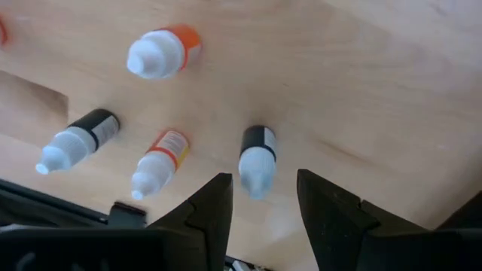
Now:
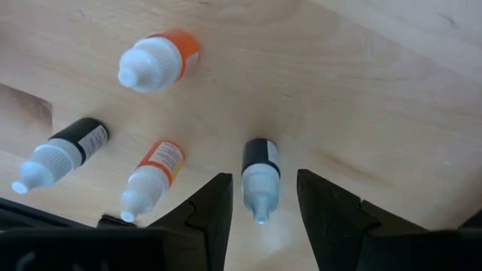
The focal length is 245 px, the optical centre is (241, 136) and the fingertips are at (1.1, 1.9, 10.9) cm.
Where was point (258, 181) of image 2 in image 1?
[254, 162]
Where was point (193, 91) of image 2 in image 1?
[195, 82]
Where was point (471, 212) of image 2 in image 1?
[471, 193]
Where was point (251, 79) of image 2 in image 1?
[249, 69]
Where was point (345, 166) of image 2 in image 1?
[340, 151]
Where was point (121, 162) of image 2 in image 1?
[131, 150]
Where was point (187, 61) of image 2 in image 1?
[189, 52]
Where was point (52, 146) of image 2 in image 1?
[69, 133]
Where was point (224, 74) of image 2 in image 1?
[224, 65]
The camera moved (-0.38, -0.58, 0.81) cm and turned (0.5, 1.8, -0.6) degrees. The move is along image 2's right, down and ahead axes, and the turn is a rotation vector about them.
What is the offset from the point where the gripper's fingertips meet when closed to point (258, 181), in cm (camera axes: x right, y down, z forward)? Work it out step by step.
In image 1: (254, 162)
Lens distortion: small
Corrected for the turn = (254, 162) rotated by (-0.5, -1.8, 0.6) degrees = (246, 164)
Parallax in y = 164 − 181 = -17 px
Pixels from centre = 164 − 136 = 28 px
Depth = (focal length × move down − pixels from centre × move ahead) ÷ parallax = (245 × (-0.58) − 28 × 0.81) ÷ (-17) = (-142.1 − 22.68) ÷ (-17) = -164.78 ÷ (-17) = 9.7 cm
Right of the camera = (x − centre x) × depth ÷ focal length = (258 − 241) × 9.7 ÷ 245 = 0.7 cm
Down from the camera = (y − centre y) × depth ÷ focal length = (181 − 136) × 9.7 ÷ 245 = 1.8 cm
Offset = (right, down, depth) − fingertips = (0.7, 1.8, 9.7) − (1.1, 1.9, 10.9) = (-0.4, -0.1, -1.2) cm
Would the fingertips close on that exact spot? yes
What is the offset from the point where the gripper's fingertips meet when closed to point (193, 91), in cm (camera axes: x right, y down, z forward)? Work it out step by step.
In image 1: (195, 82)
Lens distortion: small
Corrected for the turn = (195, 82) rotated by (-0.5, -1.8, 0.6) degrees = (188, 83)
Parallax in y = 83 − 91 = -8 px, too small to triangulate
Depth by eye ≈ 11.9 cm
Right of the camera = (x − centre x) × depth ÷ focal length = (193 − 241) × 11.9 ÷ 245 = -2.3 cm
Down from the camera = (y − centre y) × depth ÷ focal length = (91 − 136) × 11.9 ÷ 245 = -2.2 cm
Offset = (right, down, depth) − fingertips = (-2.3, -2.2, 11.9) − (1.1, 1.9, 10.9) = (-3.4, -4.1, 1.0) cm
Would the fingertips close on that exact spot? no
